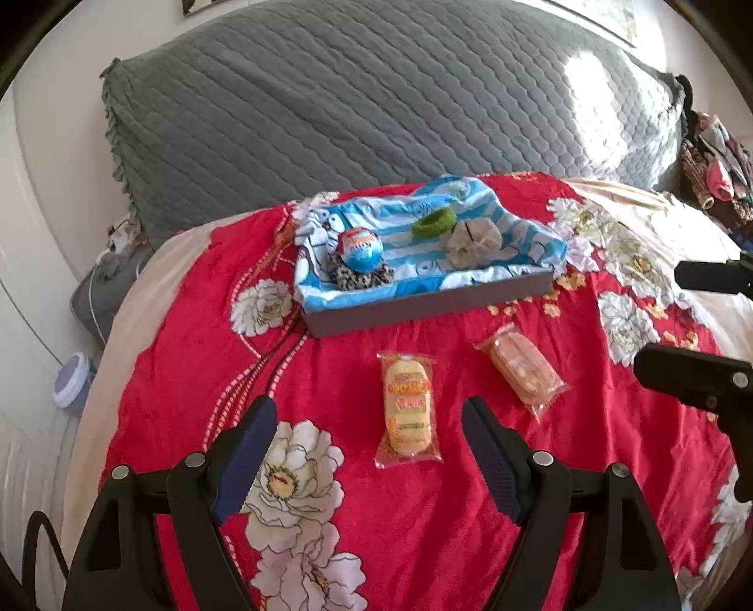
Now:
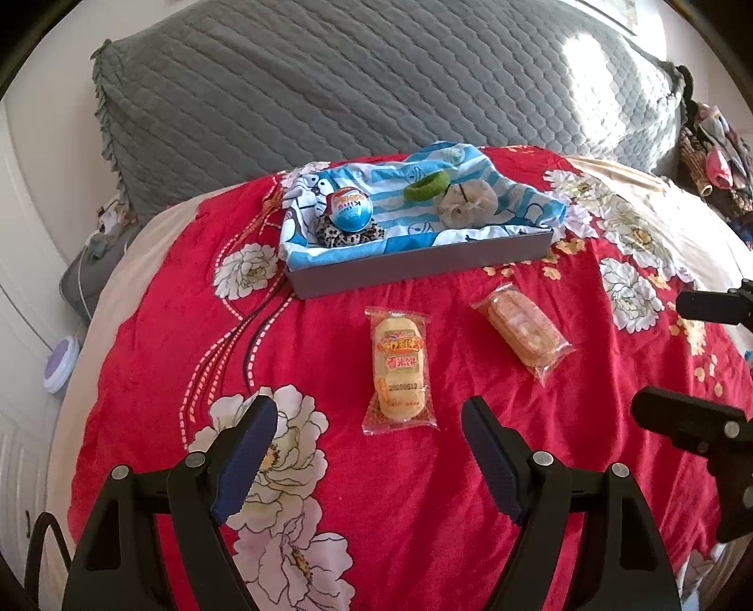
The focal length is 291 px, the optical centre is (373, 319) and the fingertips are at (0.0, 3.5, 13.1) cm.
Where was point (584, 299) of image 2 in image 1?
[582, 336]
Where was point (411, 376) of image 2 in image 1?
[418, 415]
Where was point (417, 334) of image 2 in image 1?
[424, 376]
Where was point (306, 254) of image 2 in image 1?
[320, 299]
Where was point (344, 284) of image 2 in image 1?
[357, 324]
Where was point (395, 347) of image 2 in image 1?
[404, 389]
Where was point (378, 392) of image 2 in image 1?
[388, 430]
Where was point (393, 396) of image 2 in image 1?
[402, 434]
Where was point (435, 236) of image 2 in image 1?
[442, 279]
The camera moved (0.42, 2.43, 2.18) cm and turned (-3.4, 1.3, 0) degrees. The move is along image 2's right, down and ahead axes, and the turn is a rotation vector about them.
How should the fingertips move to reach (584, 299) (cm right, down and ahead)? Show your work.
In image 1: (582, 336)
Lens distortion: too large to triangulate
Depth ≈ 24.9 cm
Right of the camera ≈ 22.4 cm
Down from the camera ≈ -2.1 cm
Offset = (right, down, depth) − fingertips = (22.4, -2.1, 24.9) − (0.0, 3.5, 13.1) = (22.4, -5.6, 11.8) cm
Between the fingers? no
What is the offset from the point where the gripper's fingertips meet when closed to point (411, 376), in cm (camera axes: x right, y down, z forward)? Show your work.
In image 1: (418, 415)
Lens distortion: too large to triangulate
Depth ≈ 21.3 cm
Right of the camera = (x − centre x) × depth ÷ focal length = (411 − 373) × 21.3 ÷ 291 = 2.8 cm
Down from the camera = (y − centre y) × depth ÷ focal length = (376 − 319) × 21.3 ÷ 291 = 4.2 cm
Offset = (right, down, depth) − fingertips = (2.8, 4.2, 21.3) − (0.0, 3.5, 13.1) = (2.8, 0.7, 8.2) cm
Between the fingers? no
